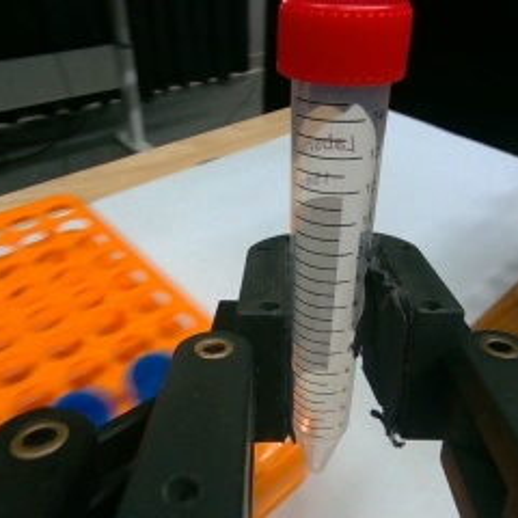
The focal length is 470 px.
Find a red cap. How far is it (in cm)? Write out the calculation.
Location: (344, 37)
Edges: (279, 43), (409, 43)
Span in pixels = 409 - 279 = 130 px
Real span ≈ 1.8 cm
Depth = focal length × real span / span in pixels = 470 × 1.8 / 130 = 6.5 cm
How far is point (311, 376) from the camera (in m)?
0.096
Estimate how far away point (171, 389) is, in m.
0.062
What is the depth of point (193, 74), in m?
2.410
